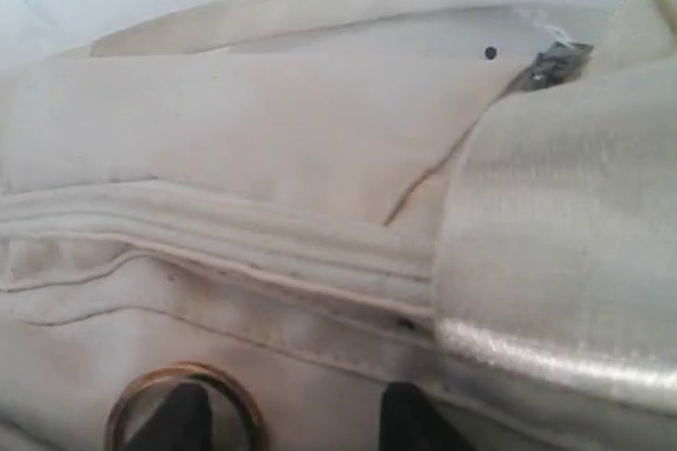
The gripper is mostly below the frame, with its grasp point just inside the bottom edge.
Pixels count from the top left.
1. I want to touch the bag located at (301, 192). How should I move, in my own frame?
right: 0.2 centimeters; up: 3.7 centimeters; forward: 2.5 centimeters
